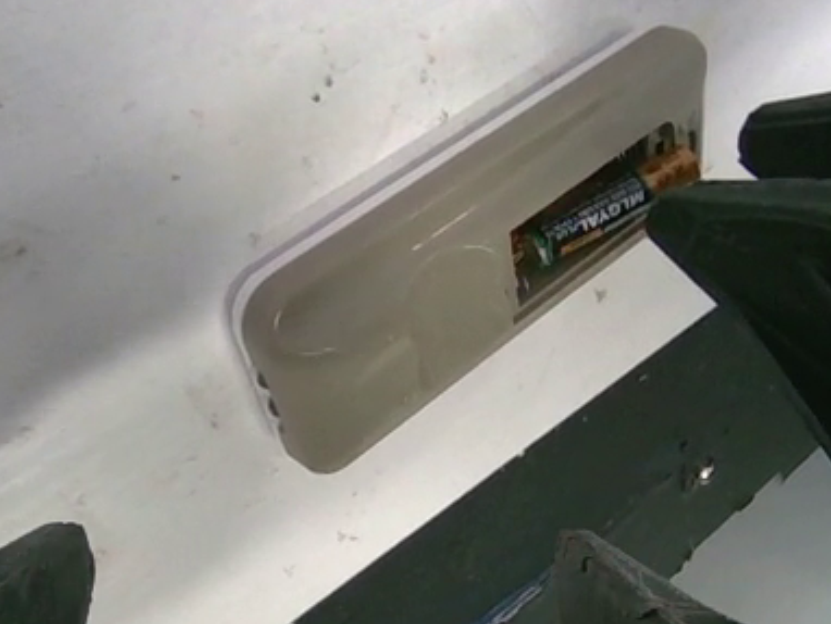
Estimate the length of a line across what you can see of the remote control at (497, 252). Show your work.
Real span ≈ 4.5 cm
Edges: (420, 151), (543, 312)
Span in the image = √((543 - 420)² + (312 - 151)²) = 203 px
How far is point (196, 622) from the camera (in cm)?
22.4
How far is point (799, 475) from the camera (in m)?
0.45
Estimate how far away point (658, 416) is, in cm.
32.7
